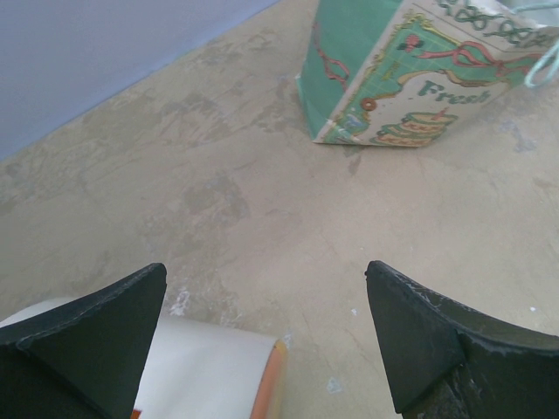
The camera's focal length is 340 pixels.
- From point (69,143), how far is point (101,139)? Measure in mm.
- 49 millimetres
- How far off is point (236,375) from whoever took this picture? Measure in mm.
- 183 millimetres
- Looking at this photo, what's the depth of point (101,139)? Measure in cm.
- 50.6 centimetres
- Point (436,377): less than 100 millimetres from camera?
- yes
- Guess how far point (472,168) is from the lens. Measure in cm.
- 46.8 centimetres
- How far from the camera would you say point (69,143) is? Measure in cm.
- 50.4 centimetres
